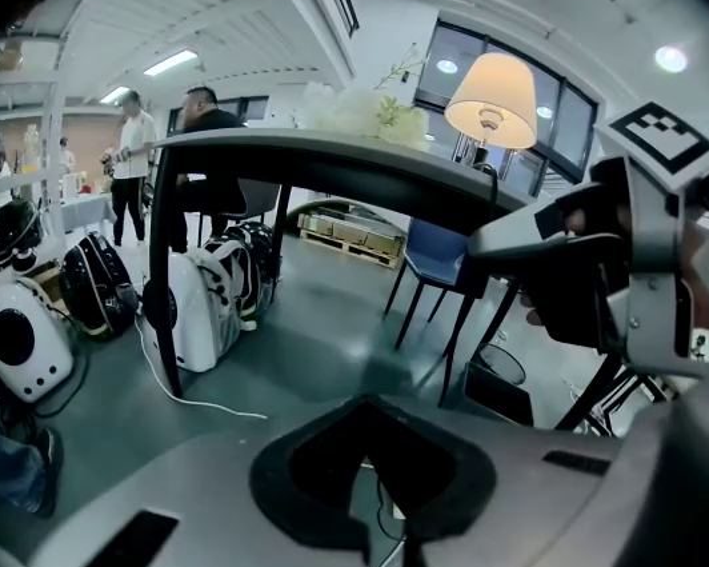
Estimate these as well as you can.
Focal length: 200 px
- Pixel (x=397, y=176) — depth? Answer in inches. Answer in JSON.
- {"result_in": 7.7}
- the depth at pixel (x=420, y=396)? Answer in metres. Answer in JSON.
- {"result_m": 0.771}
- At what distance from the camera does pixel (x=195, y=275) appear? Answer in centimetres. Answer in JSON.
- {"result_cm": 55.5}
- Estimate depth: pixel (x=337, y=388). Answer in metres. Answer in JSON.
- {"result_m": 0.731}
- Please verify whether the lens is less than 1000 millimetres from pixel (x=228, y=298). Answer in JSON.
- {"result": true}
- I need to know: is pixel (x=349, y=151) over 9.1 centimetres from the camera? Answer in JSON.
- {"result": true}
